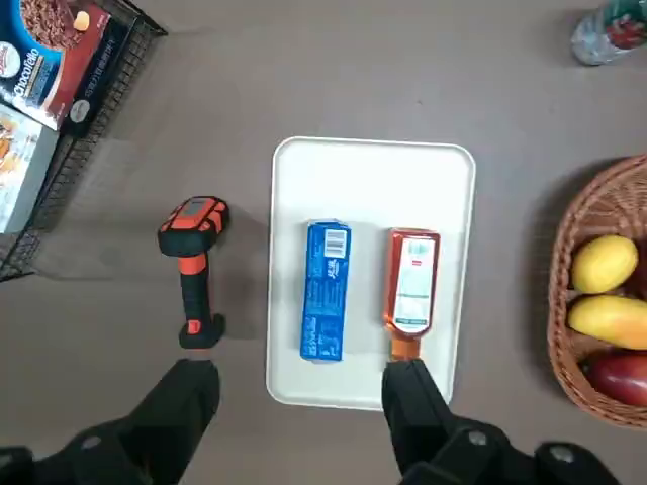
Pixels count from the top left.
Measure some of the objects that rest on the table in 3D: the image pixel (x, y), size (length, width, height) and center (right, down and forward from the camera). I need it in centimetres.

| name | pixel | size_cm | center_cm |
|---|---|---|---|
| orange black power drill | [188, 234] | [18.4, 6.2, 10.6] | [-15.7, 3.6, 50.0] |

